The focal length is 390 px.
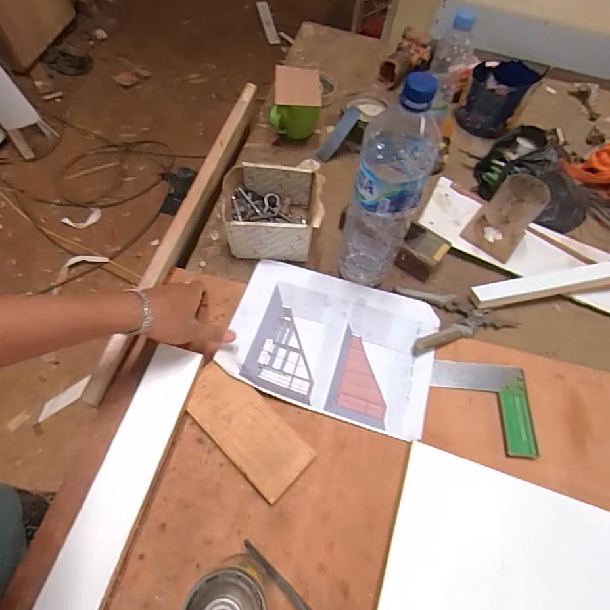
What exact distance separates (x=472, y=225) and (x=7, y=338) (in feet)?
2.19

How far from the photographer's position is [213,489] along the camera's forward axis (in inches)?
18.69

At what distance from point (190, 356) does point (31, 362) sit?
111.4cm

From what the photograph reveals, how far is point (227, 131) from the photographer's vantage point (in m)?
0.70

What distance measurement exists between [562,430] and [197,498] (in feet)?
1.58

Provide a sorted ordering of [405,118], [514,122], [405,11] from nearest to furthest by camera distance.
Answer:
[405,118]
[514,122]
[405,11]

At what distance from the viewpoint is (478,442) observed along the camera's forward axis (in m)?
0.51

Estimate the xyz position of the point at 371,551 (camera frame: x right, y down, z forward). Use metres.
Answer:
(0.076, 0.284, 0.451)

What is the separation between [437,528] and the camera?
0.46 metres

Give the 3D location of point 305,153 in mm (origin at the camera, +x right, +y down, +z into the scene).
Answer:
(1, -296, 766)

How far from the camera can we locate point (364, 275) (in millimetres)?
620

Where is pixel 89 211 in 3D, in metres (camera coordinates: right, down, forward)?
(-0.874, -0.379, 1.586)

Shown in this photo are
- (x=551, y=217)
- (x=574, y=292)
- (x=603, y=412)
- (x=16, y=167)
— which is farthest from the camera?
(x=16, y=167)

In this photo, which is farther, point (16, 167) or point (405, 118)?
point (16, 167)

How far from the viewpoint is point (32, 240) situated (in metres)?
1.54

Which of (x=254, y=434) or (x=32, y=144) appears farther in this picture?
(x=32, y=144)

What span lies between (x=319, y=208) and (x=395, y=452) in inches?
14.13

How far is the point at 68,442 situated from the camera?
1247 mm

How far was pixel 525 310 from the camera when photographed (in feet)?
2.04

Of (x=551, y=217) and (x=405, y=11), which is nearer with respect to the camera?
(x=551, y=217)

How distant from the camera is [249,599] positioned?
0.30 metres

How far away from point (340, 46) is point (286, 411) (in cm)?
90.0

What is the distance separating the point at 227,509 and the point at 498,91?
33.48 inches
